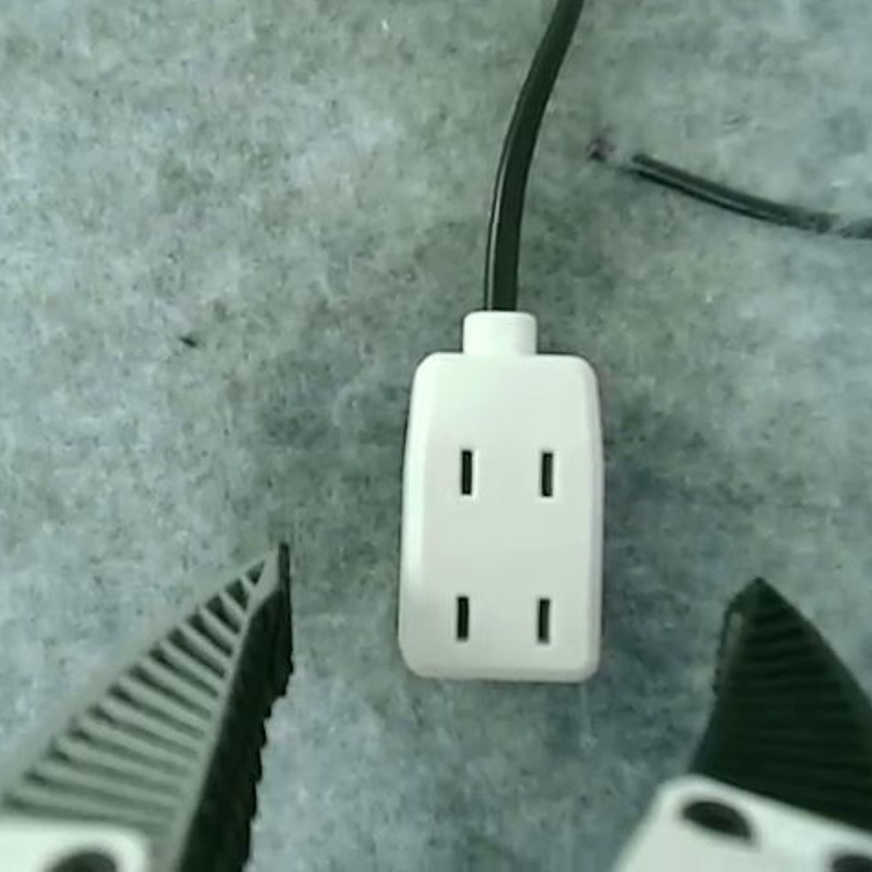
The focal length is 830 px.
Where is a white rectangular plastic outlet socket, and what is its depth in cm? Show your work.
Pixel: (502, 513)
Opposite edges: (498, 678), (507, 312)
Span in pixels = sqrt((507 - 498)^2 + (678 - 312)^2) = 366 px
Physical span: about 5.2 cm
Distance from the camera = focal length * physical span / span in pixels = 830 * 5.2 / 366 = 11.8 cm
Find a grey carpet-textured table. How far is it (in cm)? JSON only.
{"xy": [32, 264], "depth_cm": 14.7}
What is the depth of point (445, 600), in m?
0.116
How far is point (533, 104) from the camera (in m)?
0.142
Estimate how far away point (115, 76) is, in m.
0.147
